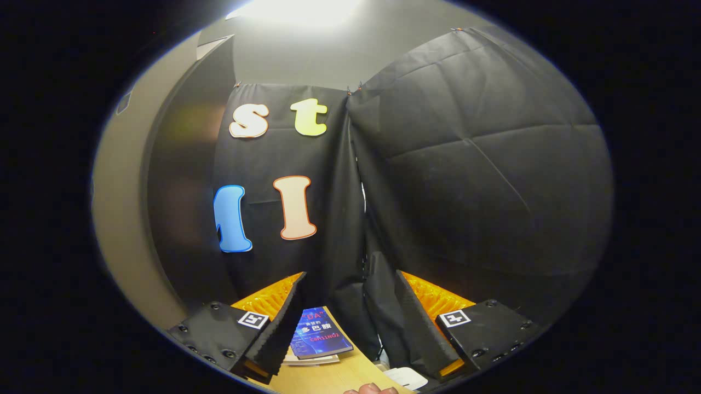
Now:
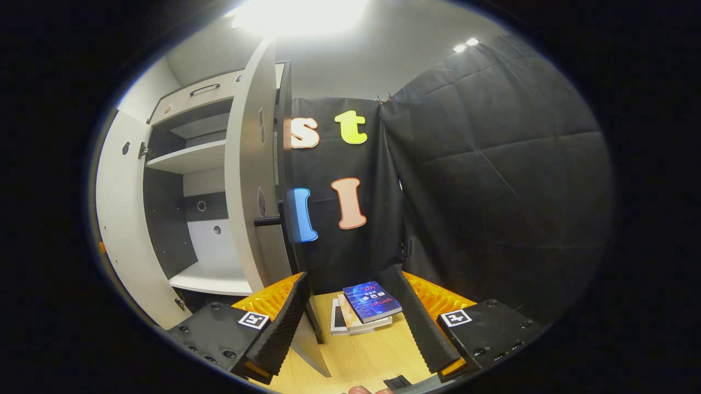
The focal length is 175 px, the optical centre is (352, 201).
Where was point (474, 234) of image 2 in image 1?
[456, 257]
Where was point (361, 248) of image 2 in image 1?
[308, 263]
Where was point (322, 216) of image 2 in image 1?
[258, 222]
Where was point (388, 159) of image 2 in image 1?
[349, 156]
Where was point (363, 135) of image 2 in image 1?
[322, 127]
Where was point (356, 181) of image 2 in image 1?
[305, 181]
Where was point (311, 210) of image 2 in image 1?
[245, 213]
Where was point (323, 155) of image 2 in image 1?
[269, 147]
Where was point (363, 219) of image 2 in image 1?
[313, 228]
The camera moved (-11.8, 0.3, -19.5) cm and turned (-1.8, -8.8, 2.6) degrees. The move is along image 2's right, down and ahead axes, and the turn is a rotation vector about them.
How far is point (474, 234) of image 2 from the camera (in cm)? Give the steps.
Same point in image 1: (456, 257)
Lens distortion: too large to triangulate
Estimated depth ≈ 55.7 cm
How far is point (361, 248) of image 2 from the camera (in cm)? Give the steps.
Same point in image 1: (308, 263)
Lens distortion: too large to triangulate
Estimated depth ≈ 101.5 cm
